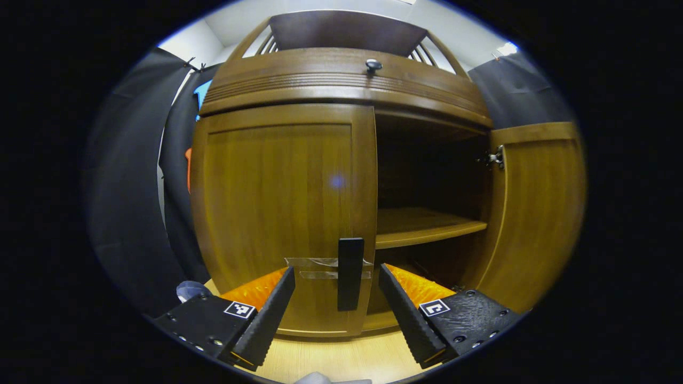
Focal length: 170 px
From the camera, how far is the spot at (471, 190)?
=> Roughly 306 mm.
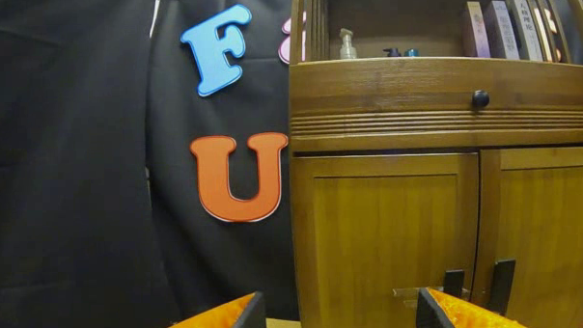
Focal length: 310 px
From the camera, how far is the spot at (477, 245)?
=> Roughly 390 mm.
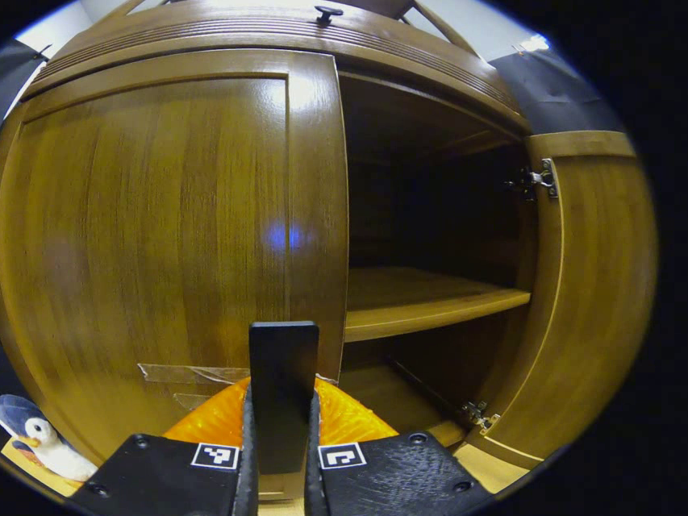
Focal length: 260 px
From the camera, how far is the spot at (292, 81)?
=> Roughly 124 mm.
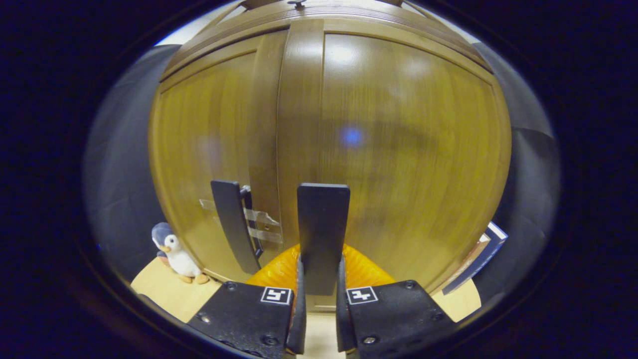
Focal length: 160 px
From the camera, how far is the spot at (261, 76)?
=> Roughly 108 mm.
